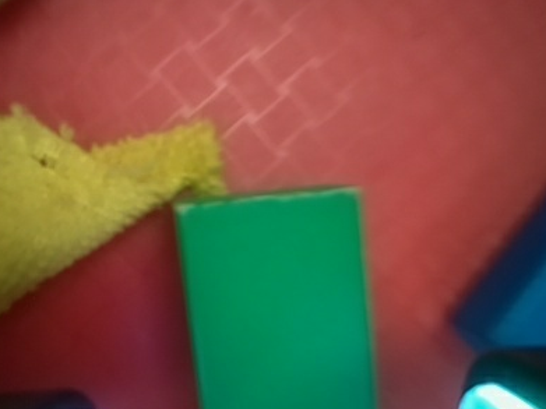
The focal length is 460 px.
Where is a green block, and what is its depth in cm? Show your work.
Pixel: (274, 263)
Opposite edges: (198, 382), (374, 365)
Apparent size = √((374 − 198)² + (382 − 365)²) = 177 px
Real size ≈ 2.9 cm
Distance = focal length × real size / apparent size = 460 × 2.9 / 177 = 7.5 cm
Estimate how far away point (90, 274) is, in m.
0.077
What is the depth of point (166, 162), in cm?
7.6
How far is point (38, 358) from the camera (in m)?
0.076
